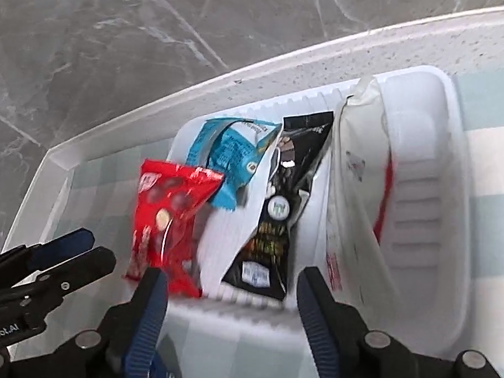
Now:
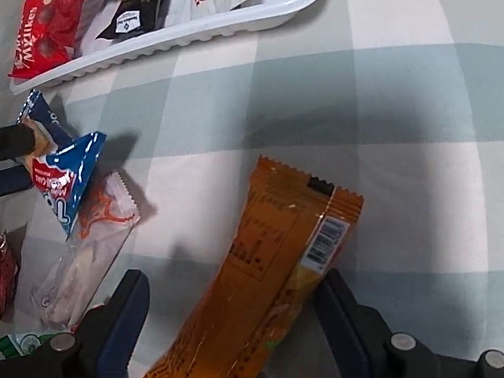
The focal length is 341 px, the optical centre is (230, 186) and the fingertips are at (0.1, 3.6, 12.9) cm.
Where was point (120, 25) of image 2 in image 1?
[246, 273]
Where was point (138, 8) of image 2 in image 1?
[267, 266]
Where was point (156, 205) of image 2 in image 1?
out of view
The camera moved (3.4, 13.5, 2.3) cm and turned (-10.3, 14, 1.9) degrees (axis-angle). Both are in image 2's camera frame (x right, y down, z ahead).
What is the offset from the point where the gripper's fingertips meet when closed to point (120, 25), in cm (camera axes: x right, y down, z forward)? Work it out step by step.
Same point in image 1: (246, 273)
Lens distortion: too large to triangulate
Depth: about 21.3 cm
Right of the camera: about -7.9 cm
Down from the camera: about -11.5 cm
From the fingertips = (right, down, depth) - fingertips = (-7.9, -11.5, 21.3) - (0.1, 3.6, 12.9) = (-8.0, -15.1, 8.4) cm
Would closing now pinch that exact spot? no
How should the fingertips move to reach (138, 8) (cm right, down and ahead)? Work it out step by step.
Same point in image 1: (267, 266)
Lens distortion: too large to triangulate
Depth: about 20.3 cm
Right of the camera: about -6.3 cm
Down from the camera: about -12.2 cm
From the fingertips = (right, down, depth) - fingertips = (-6.3, -12.2, 20.3) - (0.1, 3.6, 12.9) = (-6.4, -15.8, 7.4) cm
Would closing now pinch that exact spot? no
